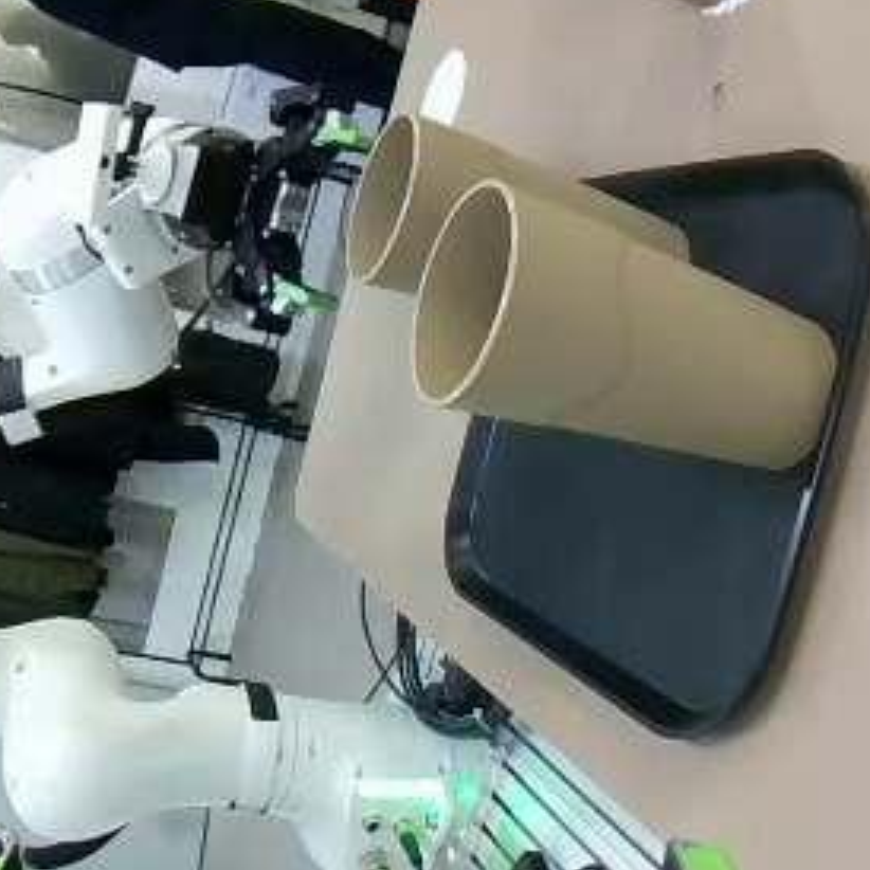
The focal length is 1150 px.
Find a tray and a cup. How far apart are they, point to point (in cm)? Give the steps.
Tray: at (639, 563), depth ≈ 55.3 cm
Cup: at (560, 319), depth ≈ 38.2 cm
Gap in the image plane ≈ 11.6 cm
Depth gap = 55.3 - 38.2 = 17.1 cm
Straight-line distance = sqrt(gap in the image plane^2 + depth gap^2) = sqrt(11.6^2 + 17.1^2) = 20.7 cm
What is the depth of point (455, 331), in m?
0.451
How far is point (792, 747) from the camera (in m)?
0.425
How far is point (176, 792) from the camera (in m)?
0.934
